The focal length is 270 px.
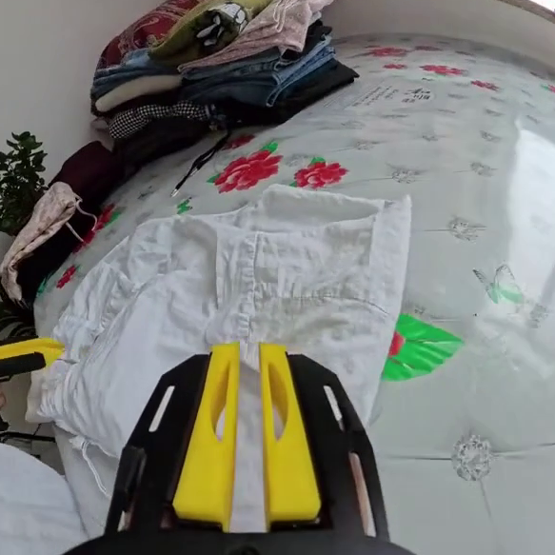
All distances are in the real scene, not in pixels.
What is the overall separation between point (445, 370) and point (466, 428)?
2.61 inches

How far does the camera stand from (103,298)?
531mm

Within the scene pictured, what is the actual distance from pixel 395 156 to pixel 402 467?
56.1 centimetres

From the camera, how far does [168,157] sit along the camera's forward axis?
1087 mm

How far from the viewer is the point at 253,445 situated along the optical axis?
10.13 inches

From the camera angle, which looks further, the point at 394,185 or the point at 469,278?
the point at 394,185

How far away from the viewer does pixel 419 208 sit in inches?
16.47

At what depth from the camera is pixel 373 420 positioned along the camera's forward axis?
242 mm

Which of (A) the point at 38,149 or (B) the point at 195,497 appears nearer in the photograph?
(B) the point at 195,497

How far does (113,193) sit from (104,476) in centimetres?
122.0

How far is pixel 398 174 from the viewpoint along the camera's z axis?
1.604ft

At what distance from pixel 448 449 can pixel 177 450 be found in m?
0.271

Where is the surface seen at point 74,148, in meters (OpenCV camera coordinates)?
(-1.412, -1.083, 1.562)

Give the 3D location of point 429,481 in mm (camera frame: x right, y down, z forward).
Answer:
(159, 179, 186)

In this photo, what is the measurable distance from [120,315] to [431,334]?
473 millimetres

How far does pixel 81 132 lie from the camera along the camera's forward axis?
1565mm

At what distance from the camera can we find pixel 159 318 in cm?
38.7

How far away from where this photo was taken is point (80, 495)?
26.5 centimetres

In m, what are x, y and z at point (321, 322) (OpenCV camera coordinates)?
(0.047, 0.045, 0.279)

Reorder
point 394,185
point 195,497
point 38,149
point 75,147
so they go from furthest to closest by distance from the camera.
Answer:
point 75,147 > point 38,149 > point 394,185 > point 195,497

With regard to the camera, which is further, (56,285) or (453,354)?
(56,285)

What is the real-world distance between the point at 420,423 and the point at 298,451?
0.770ft

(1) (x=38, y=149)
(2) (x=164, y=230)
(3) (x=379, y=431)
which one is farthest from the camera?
(1) (x=38, y=149)
